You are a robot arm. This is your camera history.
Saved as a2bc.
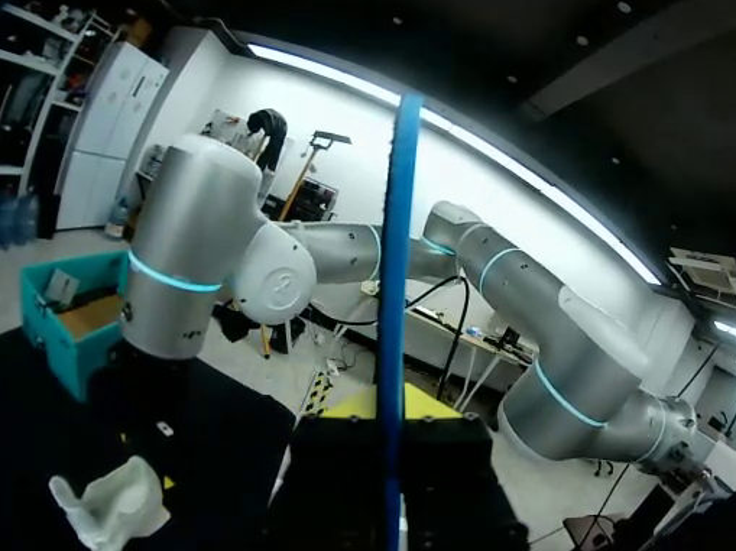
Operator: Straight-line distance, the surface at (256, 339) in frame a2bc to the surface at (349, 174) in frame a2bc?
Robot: My estimate is 6.1 ft.
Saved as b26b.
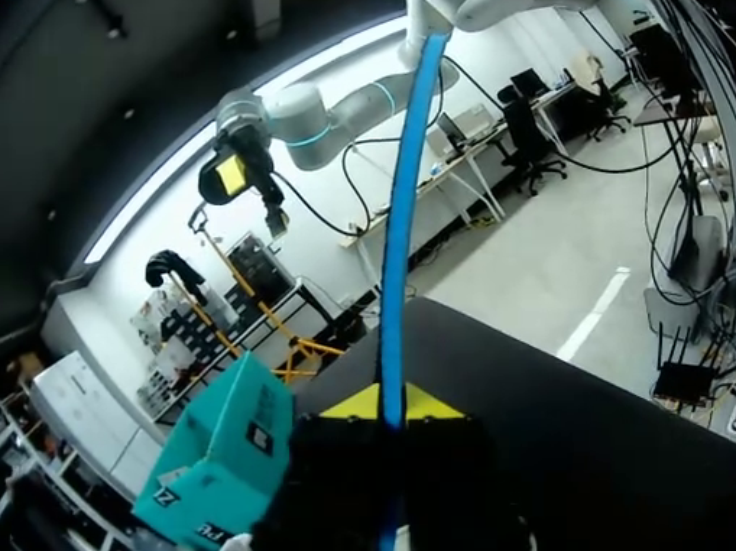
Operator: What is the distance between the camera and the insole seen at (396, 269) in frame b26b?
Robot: Looks like 0.3 ft.
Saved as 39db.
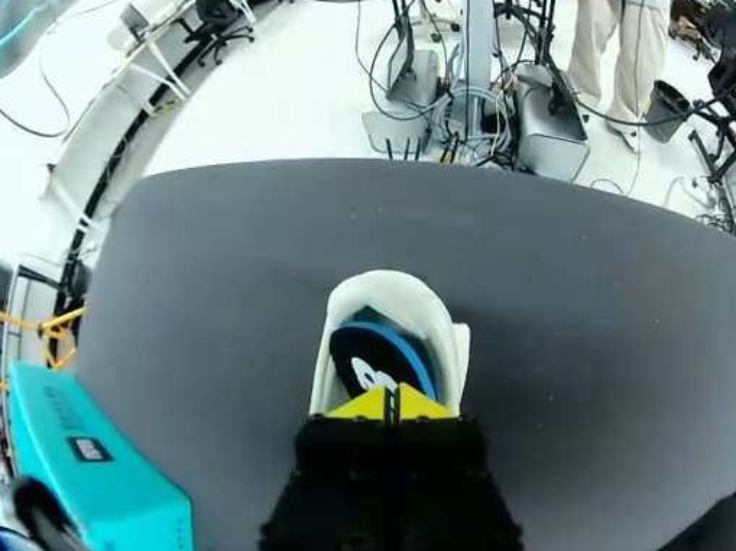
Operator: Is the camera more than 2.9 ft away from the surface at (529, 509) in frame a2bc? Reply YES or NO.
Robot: YES
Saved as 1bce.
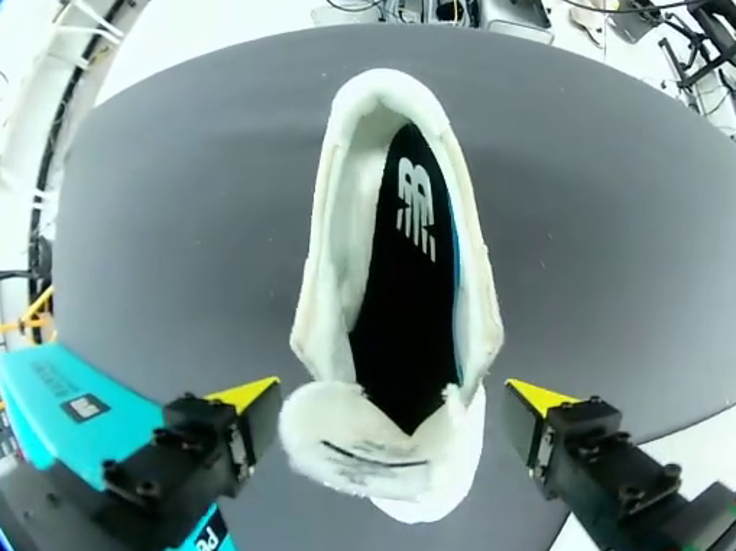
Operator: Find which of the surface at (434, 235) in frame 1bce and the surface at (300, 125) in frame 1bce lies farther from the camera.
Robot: The surface at (300, 125) in frame 1bce is more distant.
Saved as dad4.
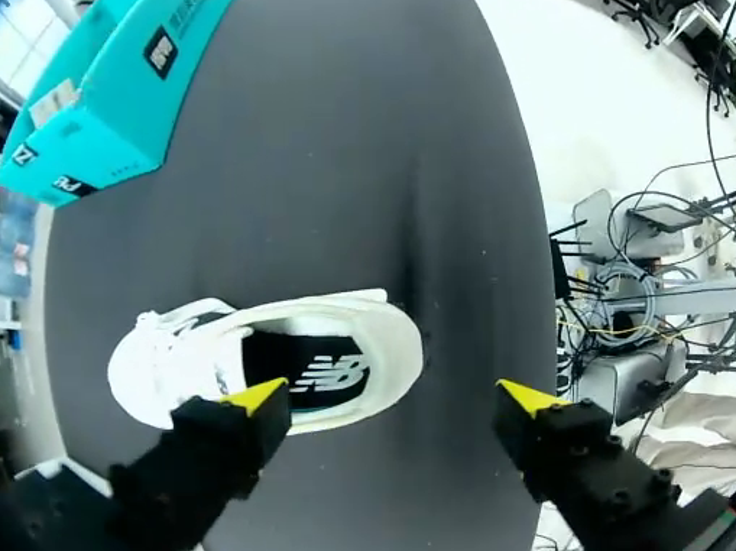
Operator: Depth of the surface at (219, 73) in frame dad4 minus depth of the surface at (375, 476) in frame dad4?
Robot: It's 0.2 ft deeper.
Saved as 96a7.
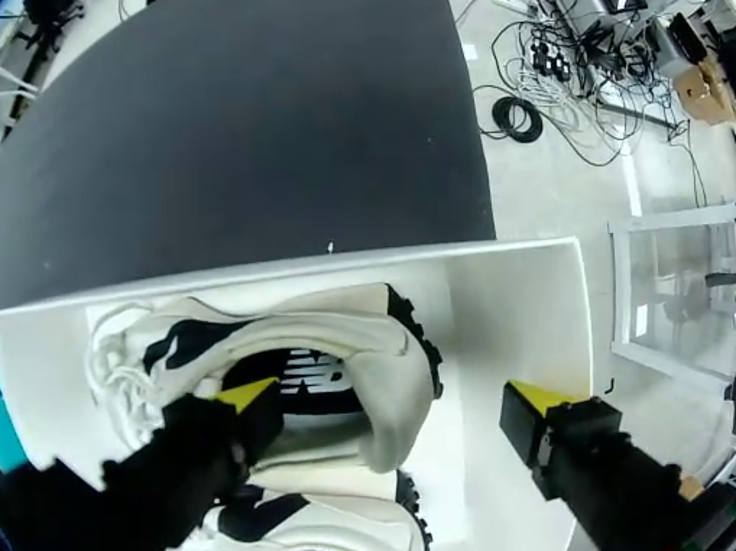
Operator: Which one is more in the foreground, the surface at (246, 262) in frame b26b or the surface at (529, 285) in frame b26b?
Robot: It's the surface at (529, 285) in frame b26b.
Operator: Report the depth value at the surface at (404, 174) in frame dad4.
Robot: It's roughly 0.9 ft from the lens.
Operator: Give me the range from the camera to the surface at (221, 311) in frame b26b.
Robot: Roughly 9.0 ft from the viewpoint.
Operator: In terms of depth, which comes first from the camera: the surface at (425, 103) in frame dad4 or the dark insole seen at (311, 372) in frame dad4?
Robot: Going with the dark insole seen at (311, 372) in frame dad4.
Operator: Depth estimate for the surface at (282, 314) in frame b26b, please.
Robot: The camera is 10.4 ft from the surface at (282, 314) in frame b26b.
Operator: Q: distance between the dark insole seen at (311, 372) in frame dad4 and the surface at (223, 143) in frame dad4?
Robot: roughly 0.8 ft
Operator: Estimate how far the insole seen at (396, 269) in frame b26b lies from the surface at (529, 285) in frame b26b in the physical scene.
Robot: 6.2 ft or so.
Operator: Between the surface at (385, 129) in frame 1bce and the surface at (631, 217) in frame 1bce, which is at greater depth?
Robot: My answer is the surface at (631, 217) in frame 1bce.
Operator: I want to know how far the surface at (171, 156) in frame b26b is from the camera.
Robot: That's 7.6 ft.
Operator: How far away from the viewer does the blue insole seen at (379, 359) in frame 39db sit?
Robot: I'd estimate 0.4 ft.
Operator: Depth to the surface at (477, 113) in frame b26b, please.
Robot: It's roughly 10.3 ft from the lens.
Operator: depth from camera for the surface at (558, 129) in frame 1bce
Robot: 0.7 ft or so.
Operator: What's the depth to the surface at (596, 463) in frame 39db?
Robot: The surface at (596, 463) in frame 39db sits about 0.5 ft away.
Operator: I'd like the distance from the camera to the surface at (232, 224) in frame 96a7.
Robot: Roughly 0.7 ft from the viewpoint.
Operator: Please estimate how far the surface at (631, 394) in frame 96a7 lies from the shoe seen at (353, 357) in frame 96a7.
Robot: It's about 5.4 ft.
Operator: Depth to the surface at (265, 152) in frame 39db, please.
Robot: Estimated at 4.8 ft.
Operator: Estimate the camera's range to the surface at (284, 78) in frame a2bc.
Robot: Depth: 9.8 ft.
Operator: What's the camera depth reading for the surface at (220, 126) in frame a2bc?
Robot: It's about 10.2 ft away.
